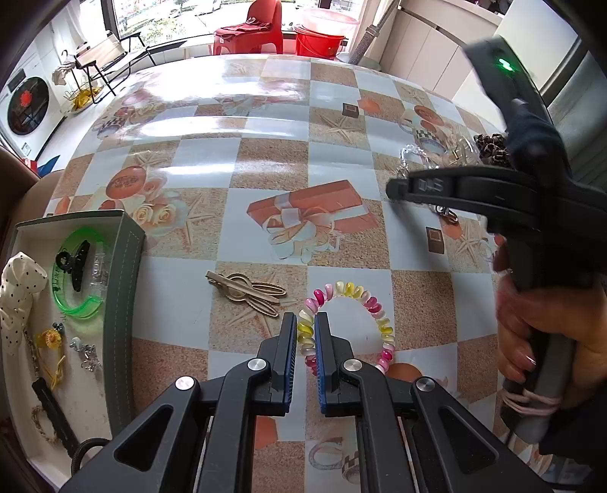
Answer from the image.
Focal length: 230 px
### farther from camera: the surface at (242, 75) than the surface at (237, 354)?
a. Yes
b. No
a

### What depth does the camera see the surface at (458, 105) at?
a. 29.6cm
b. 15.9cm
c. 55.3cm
a

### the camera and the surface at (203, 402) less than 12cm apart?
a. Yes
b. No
a

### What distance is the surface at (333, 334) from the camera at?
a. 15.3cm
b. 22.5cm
a

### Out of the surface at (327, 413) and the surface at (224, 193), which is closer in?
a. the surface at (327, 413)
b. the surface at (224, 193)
a

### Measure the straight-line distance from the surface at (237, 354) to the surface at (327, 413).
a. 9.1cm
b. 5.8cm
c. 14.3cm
a

